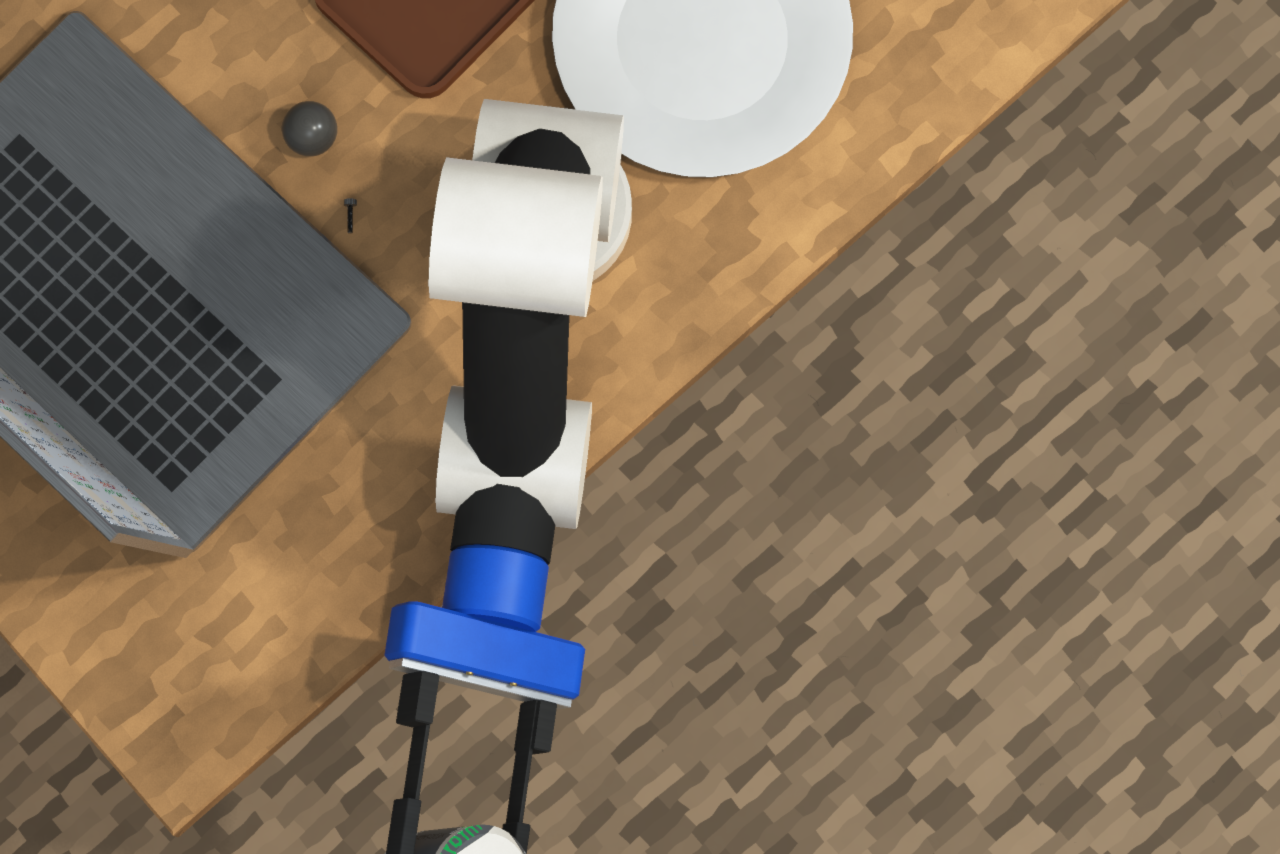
Prompt: is the ball at (309, 128) closer than 5.2 metres to the camera
Response: yes

Prompt: The laptop at (159, 301) — depth in m? No need to be exact. Number only.
Response: 2.2

Prompt: Give the 3D distance separating the bolt at (350, 206) and pixel (334, 669). [m] No need to be exact. Number only.
Response: 0.3

